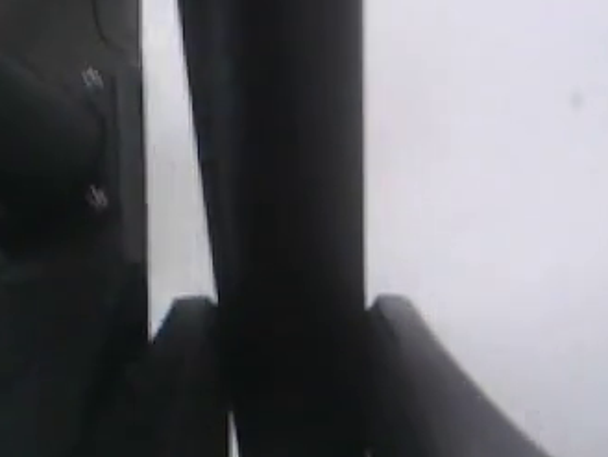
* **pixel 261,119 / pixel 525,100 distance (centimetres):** 31.1
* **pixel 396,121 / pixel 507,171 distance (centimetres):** 6.6
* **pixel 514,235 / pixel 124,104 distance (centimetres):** 24.4
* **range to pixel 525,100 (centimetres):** 38.5
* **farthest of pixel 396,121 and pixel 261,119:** pixel 396,121
